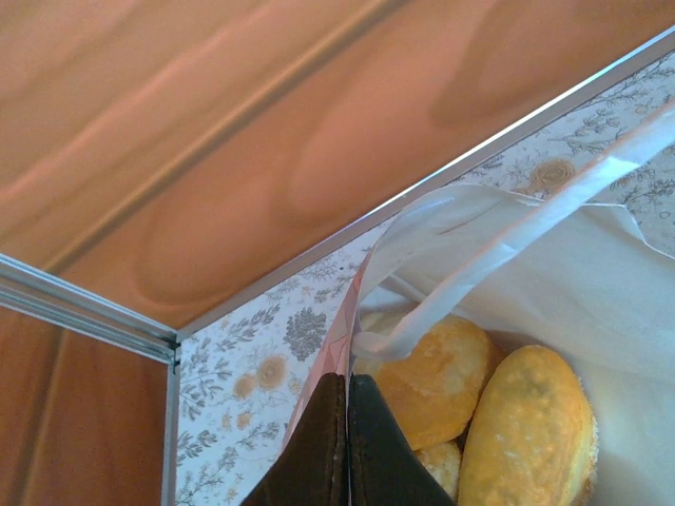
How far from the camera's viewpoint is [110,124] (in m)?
0.382

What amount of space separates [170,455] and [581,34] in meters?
0.666

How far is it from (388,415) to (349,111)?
394mm

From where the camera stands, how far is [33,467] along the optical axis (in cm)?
41.4

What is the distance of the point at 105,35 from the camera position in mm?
329

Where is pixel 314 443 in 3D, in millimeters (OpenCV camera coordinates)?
(-4, 29, 63)

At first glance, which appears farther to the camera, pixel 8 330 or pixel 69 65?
pixel 8 330

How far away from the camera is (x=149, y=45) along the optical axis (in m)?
0.342

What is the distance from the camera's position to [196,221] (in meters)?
0.488

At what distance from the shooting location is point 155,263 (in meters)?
0.521

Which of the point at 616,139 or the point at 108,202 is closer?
the point at 616,139

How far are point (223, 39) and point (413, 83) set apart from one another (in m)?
0.188

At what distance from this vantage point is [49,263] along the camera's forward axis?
19.02 inches

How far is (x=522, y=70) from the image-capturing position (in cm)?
42.8

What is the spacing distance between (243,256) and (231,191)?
0.355 ft

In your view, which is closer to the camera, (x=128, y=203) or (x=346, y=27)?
(x=346, y=27)

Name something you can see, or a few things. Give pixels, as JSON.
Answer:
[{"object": "bag", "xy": [550, 274]}]

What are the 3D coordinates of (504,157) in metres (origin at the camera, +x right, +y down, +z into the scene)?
(0.175, -0.099, 0.432)
